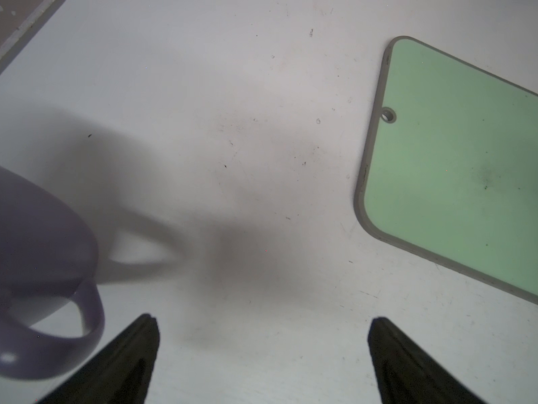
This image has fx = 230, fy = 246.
[INFO] the handle left-right offset from the gripper axis (metres; use signs: + is left): 0.08
[INFO] Cam view up-or-down from the gripper axis for the lilac ceramic mug: up
[INFO] left or right from the gripper to the lilac ceramic mug: left
[INFO] the lilac ceramic mug depth from viewpoint (metres): 0.09
